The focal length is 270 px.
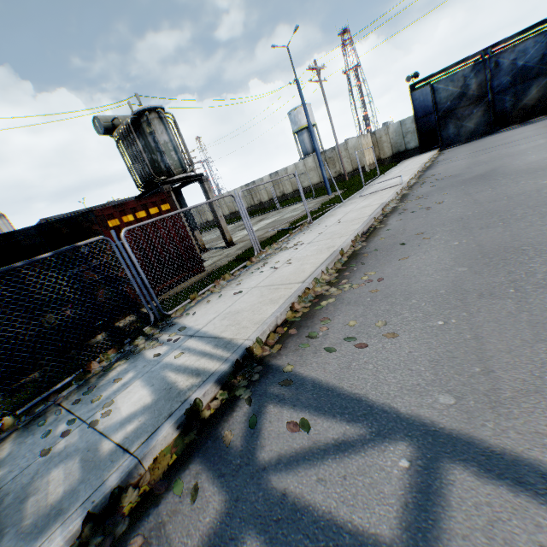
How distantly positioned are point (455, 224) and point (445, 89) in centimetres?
2560

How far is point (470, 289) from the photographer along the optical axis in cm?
361

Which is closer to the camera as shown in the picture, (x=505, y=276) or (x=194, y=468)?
(x=194, y=468)

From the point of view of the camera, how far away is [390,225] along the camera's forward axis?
7.82 m

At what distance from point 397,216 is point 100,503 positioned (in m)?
8.90

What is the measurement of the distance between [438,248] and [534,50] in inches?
1076

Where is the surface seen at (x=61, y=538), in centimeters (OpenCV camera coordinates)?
(-165, 206, 213)

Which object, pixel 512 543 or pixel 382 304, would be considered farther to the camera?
pixel 382 304

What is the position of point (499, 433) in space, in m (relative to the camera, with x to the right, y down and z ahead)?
(1.58, 1.12, 1.91)

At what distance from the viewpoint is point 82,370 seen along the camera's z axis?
15.5 feet

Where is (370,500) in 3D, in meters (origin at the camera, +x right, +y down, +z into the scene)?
(0.64, 1.51, 1.81)

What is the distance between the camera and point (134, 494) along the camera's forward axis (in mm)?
2475

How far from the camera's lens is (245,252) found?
11070 mm

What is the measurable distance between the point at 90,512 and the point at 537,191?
9.20 meters

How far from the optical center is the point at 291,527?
183 cm

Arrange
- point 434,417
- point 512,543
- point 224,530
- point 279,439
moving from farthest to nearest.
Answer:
point 279,439 > point 434,417 > point 224,530 > point 512,543

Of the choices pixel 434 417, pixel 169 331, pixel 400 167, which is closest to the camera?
pixel 434 417

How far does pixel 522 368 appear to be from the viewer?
90.7 inches

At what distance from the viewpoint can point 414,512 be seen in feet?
5.50

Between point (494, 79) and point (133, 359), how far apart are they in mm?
31566

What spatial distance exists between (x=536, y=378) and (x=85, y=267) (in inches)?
340

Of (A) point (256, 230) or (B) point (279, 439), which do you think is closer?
(B) point (279, 439)

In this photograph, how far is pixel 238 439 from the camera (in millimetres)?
2662
